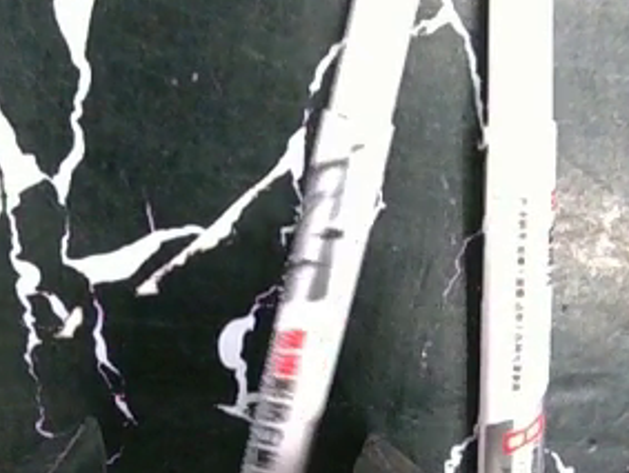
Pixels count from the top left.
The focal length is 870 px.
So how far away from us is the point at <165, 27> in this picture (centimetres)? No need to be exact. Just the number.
13
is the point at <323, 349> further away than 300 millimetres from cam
nope
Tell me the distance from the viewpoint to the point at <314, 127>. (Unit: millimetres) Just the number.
133
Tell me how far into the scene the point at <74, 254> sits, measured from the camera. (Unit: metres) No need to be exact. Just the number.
0.14
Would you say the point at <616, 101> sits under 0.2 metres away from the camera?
yep
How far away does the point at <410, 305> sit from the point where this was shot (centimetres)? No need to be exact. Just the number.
14
